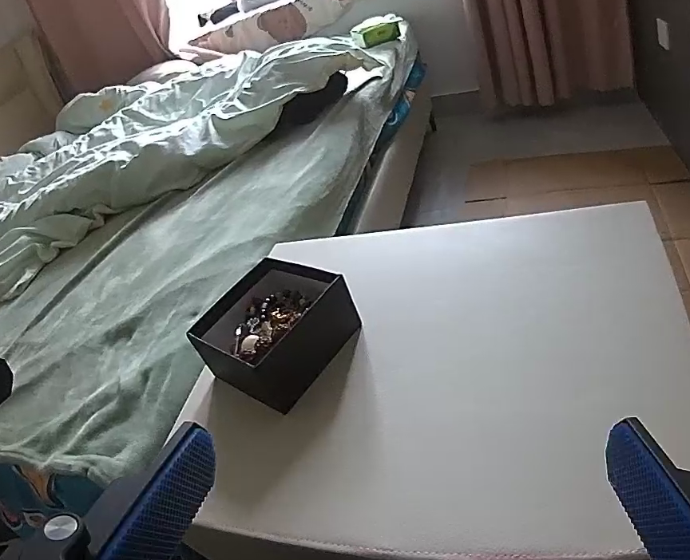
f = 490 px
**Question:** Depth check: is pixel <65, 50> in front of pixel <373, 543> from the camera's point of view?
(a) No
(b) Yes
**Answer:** a

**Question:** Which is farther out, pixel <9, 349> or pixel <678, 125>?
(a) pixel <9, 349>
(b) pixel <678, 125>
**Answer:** b

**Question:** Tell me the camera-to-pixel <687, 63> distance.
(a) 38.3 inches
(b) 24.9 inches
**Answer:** a

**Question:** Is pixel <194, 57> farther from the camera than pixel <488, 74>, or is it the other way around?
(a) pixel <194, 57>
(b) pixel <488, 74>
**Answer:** a

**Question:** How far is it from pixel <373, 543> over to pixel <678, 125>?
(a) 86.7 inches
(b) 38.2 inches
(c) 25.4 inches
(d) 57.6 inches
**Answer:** d

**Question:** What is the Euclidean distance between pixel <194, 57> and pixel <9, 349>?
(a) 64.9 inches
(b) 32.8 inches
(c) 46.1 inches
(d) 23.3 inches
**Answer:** a

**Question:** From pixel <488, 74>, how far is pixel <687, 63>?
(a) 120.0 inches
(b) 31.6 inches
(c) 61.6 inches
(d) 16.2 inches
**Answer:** b

